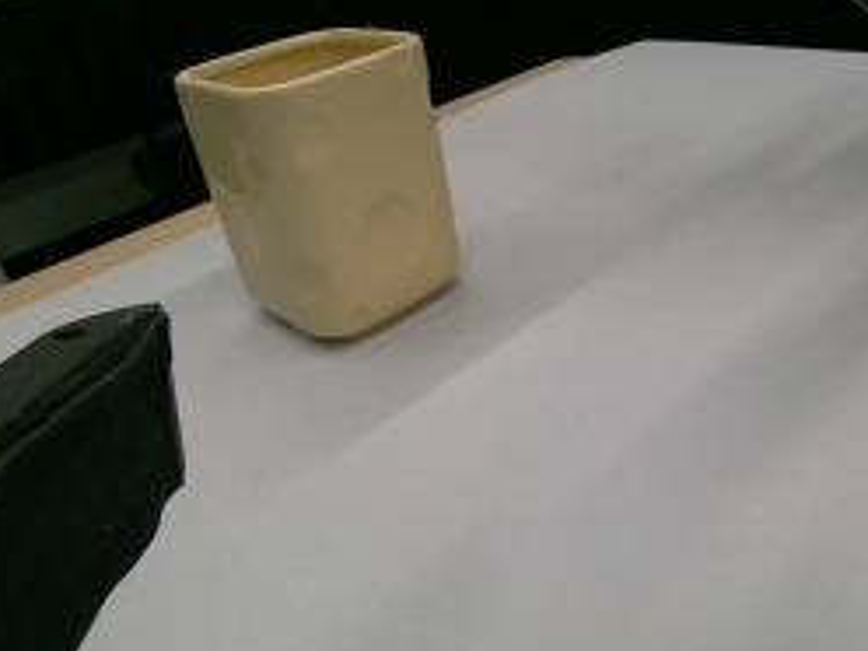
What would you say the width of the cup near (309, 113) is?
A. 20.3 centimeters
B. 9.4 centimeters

B

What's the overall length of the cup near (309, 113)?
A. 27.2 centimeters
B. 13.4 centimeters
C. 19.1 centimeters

B

